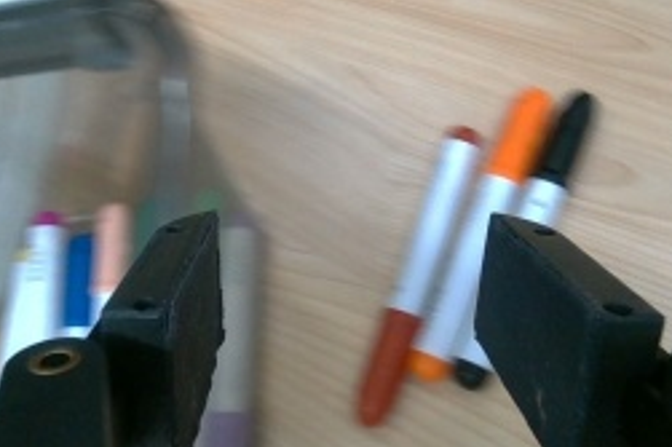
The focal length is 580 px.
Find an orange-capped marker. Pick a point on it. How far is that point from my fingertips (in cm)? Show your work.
Where the fingertips would meet: at (339, 266), depth ≈ 11.2 cm
Orange-capped marker: at (510, 167), depth ≈ 24.4 cm
Forward = object depth - fingertip depth = 24.4 - 11.2 = 13.2 cm
Right of the fingertips ≈ 8.2 cm
Down from the fingertips ≈ -3.4 cm
Total distance = √(forward² + right² + down²) = √(13.2² + 8.2² + (-3.4)²) = 15.9 cm
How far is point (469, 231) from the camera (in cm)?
24.1
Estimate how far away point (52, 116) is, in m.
0.34
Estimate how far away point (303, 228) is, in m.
0.28
